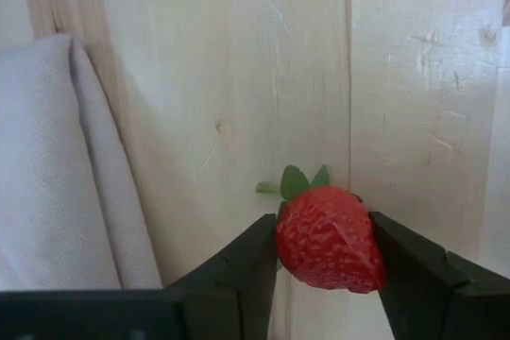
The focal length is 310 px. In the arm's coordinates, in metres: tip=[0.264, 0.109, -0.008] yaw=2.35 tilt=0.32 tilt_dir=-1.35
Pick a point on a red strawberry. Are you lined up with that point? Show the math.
Red strawberry: pixel (328, 236)
Going straight down, the gripper lands at: (322, 224)
Gap right in the picture ≈ 0.005 m
Gap up in the picture ≈ 0.005 m (measured in the arm's xy plane; from this camera angle, the point appears below the landing spot)
Picture right, in the arm's axes = (cos(yaw), sin(yaw)) = (cos(2.35), sin(2.35)) = (-0.703, 0.711)
Picture up, in the arm's axes = (-sin(yaw), cos(yaw)) = (-0.711, -0.703)
Move = gap right × picture right + gap up × picture up = 0.005 × (-0.703, 0.711) + 0.005 × (-0.711, -0.703) = (-0.007, 0.000) m
New position = tip + move = (0.264, 0.109) + (-0.007, 0.000) = (0.257, 0.109) m
Length of the move = √((-0.007)² + 0.000²) = 0.007 m
Lined up (within 0.02 m)? 0.007 < 0.02, so yes
